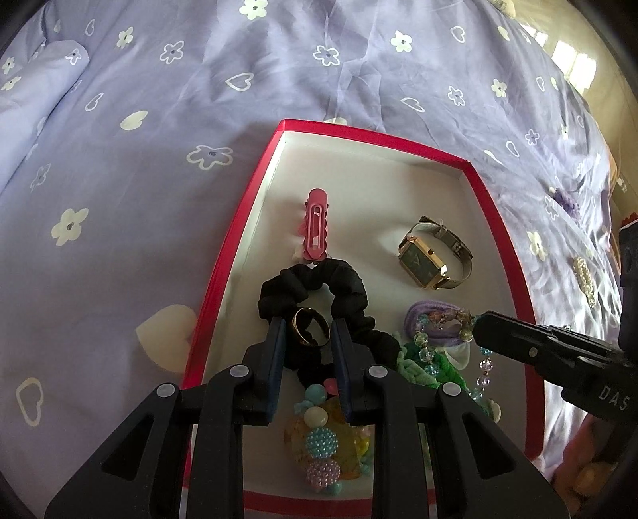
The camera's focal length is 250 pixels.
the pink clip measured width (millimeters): 17
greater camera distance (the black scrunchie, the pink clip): pink clip
